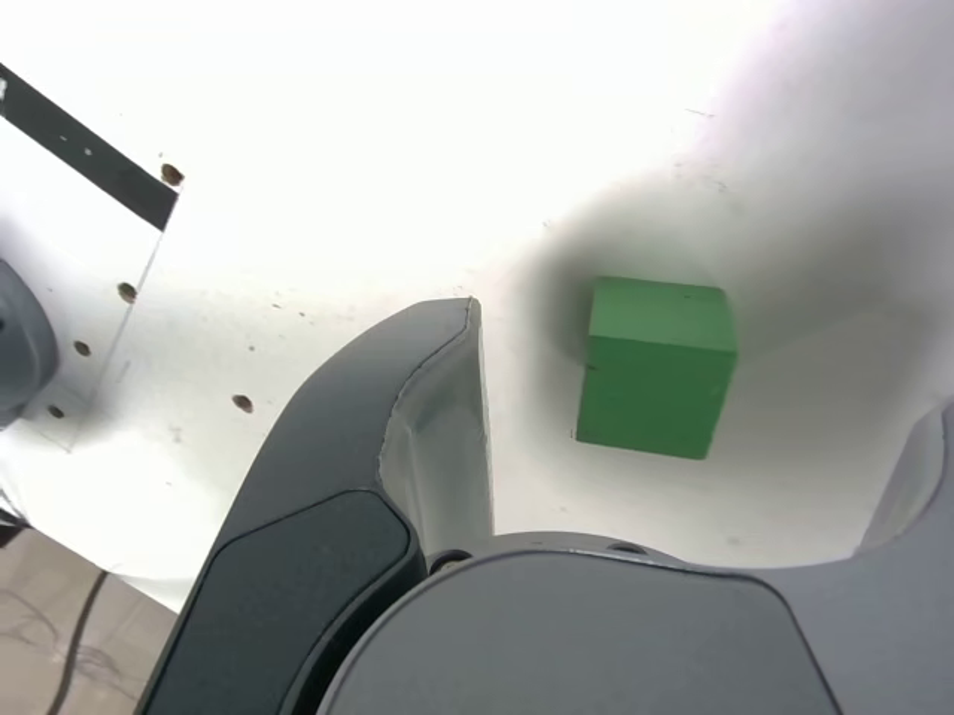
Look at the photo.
teleop here, will the green cube fit between the pads at 1 in open? Write 1 for yes and 0 for no.
=> 0
Next, the distance between the green cube at [656, 365] and the narrow black strip at [90, 146]. (Unit: inches) No need to be exact. Tell me briefly.
=> About 8 in apart.
Need to know the nearer one: the green cube or the narrow black strip. Tell me briefly.
=> The green cube, I think.
